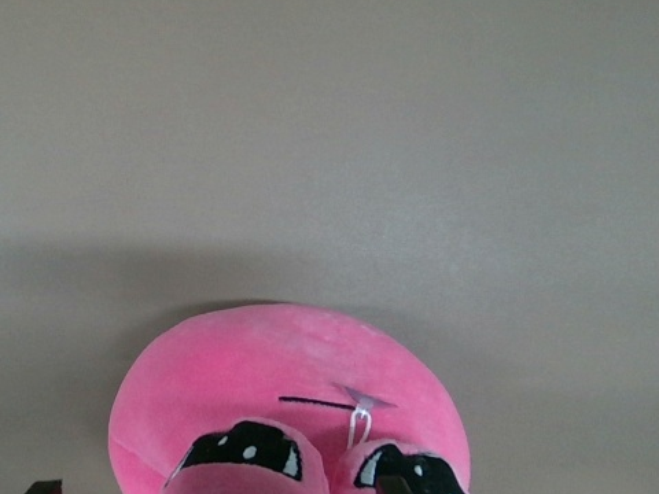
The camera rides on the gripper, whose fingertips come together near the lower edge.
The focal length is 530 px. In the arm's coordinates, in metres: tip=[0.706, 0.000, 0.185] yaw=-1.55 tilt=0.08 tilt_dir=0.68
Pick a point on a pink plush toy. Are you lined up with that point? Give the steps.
Pink plush toy: pixel (260, 419)
Where the gripper would land: (231, 446)
Offset right in the picture ≈ 0.010 m
Offset up in the picture ≈ 0.005 m
Picture right, in the arm's axes = (cos(yaw), sin(yaw)) = (cos(-1.55), sin(-1.55)) = (0.021, -1.000)
Picture up, in the arm's axes = (-sin(yaw), cos(yaw)) = (1.000, 0.021)
Move = offset right × picture right + offset up × picture up = 0.010 × (0.021, -1.000) + 0.005 × (1.000, 0.021) = (0.005, -0.010) m
New position = tip + move = (0.706, 0.000) + (0.005, -0.010) = (0.711, -0.010) m
Distance to move = √(0.005² + (-0.010)²) = 0.011 m
Lined up (within 0.02 m)? 0.011 < 0.02, so yes
